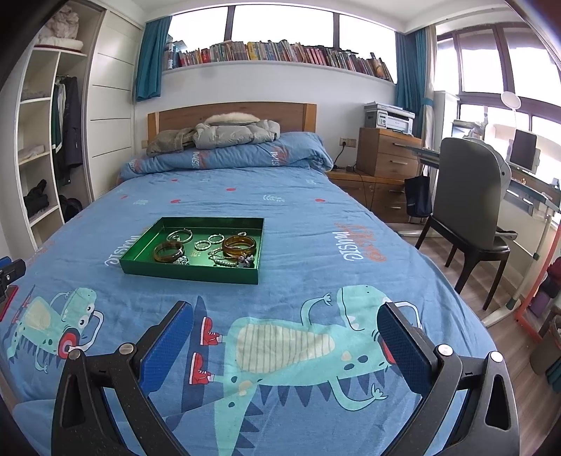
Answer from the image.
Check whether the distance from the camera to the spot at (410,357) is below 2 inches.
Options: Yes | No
No
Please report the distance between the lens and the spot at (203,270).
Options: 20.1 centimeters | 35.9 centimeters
35.9 centimeters
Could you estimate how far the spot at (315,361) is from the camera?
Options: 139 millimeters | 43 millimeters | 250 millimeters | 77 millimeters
250 millimeters
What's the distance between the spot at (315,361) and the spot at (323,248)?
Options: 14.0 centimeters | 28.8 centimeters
28.8 centimeters
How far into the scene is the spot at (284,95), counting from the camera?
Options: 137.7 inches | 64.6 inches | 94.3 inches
64.6 inches
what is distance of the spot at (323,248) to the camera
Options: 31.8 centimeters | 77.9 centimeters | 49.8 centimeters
49.8 centimeters
